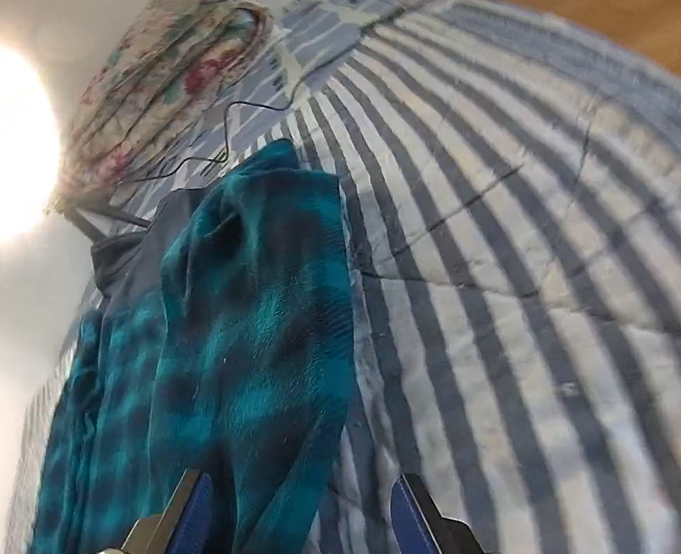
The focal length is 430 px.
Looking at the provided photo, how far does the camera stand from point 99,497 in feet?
0.921

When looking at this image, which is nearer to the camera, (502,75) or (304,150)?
(502,75)

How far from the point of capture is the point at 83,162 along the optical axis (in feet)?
3.367

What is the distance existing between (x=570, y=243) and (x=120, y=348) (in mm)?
422

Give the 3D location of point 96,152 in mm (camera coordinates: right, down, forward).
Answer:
(-656, -382, 1024)

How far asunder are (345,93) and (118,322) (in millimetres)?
351

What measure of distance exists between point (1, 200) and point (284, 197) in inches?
22.01

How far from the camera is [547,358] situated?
0.137 meters

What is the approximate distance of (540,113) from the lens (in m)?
0.209

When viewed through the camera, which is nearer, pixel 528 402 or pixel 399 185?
pixel 528 402

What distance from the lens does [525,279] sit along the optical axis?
162 millimetres

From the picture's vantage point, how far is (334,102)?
41.2 centimetres

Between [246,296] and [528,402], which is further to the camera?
[246,296]

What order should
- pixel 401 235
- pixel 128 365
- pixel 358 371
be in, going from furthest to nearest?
1. pixel 128 365
2. pixel 401 235
3. pixel 358 371

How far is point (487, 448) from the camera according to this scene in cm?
13.2

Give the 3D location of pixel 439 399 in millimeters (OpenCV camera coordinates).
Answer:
(39, 45, 156)

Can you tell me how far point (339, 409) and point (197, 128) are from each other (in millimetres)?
942

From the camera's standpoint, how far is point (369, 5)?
652mm

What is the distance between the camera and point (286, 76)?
670 millimetres

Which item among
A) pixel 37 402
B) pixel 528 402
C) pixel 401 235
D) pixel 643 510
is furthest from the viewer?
pixel 37 402

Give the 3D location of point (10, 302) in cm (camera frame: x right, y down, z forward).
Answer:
(-74.5, 1.9, 76.6)

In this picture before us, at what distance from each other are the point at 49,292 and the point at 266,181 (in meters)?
0.908

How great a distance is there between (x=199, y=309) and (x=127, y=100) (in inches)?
38.11
